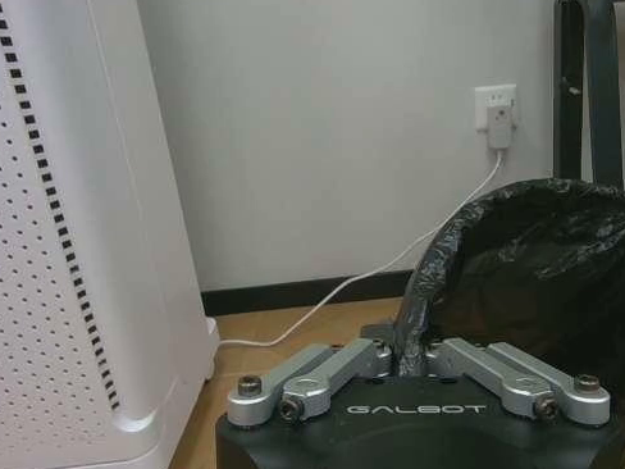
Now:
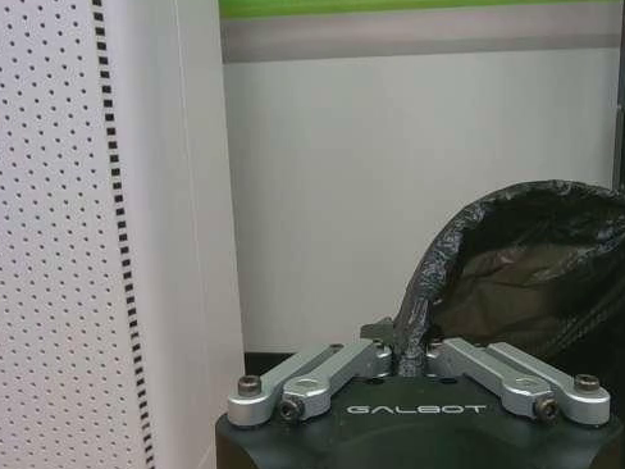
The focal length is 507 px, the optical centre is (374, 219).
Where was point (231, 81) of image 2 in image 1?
[145, 3]
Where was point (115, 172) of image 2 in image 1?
[20, 91]
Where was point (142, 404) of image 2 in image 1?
[95, 341]
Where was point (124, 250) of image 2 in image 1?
[47, 179]
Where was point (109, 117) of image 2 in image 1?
[1, 27]
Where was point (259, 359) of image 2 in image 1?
[217, 296]
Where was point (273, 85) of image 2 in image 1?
[193, 3]
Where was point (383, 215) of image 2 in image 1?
[328, 136]
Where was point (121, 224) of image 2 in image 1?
[37, 151]
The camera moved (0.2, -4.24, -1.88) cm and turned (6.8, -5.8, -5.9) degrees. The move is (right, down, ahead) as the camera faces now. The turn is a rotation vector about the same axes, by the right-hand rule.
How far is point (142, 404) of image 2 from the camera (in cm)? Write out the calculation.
In image 1: (95, 341)
Lens distortion: small
Corrected for the turn = (95, 341) rotated by (-6.8, 5.8, 5.9) degrees = (137, 372)
Shift in y = 372 − 404 = -32 px
Pixels from centre = 372 − 219 = 153 px
Depth = (focal length × move down − pixels from centre × move ahead) / shift = (507 × (-4.24) − 153 × (-1.88)) / (-32) = (-2149.68 − (-287.64)) / (-32) = -1862.04 / (-32) = 58.2 cm
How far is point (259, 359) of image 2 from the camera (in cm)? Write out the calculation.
In image 1: (217, 296)
Lens distortion: small
Corrected for the turn = (217, 296) rotated by (-6.8, 5.8, 5.9) degrees = (259, 342)
Shift in y = 342 − 359 = -17 px
Pixels from centre = 342 − 219 = 123 px
Depth = (focal length × move down − pixels from centre × move ahead) / shift = (507 × (-4.24) − 123 × (-1.88)) / (-17) = (-2149.68 − (-231.24)) / (-17) = -1918.44 / (-17) = 112.8 cm
